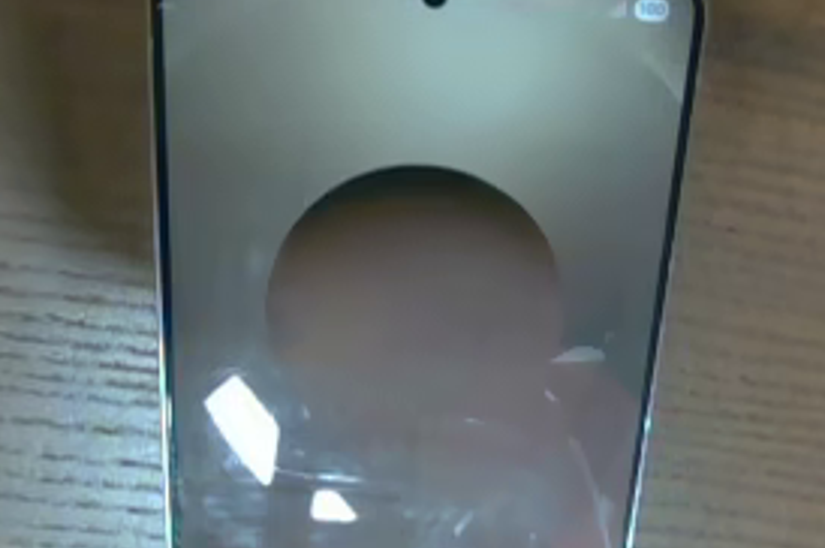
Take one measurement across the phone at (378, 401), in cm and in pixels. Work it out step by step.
Real span ≈ 7.6 cm
Endpoints: (167, 401), (648, 401)
Span in pixels = 648 − 167 = 481 px
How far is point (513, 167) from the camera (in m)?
0.144
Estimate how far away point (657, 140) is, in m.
0.144
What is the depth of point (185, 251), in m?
0.144
